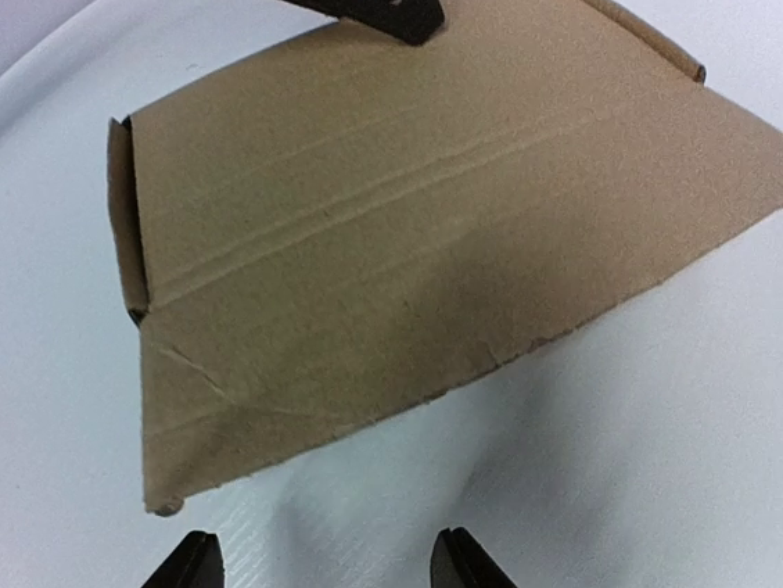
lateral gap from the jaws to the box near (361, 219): Right: 0.8 cm
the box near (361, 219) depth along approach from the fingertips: 4.2 cm
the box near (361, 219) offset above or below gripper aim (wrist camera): Up: 6.0 cm
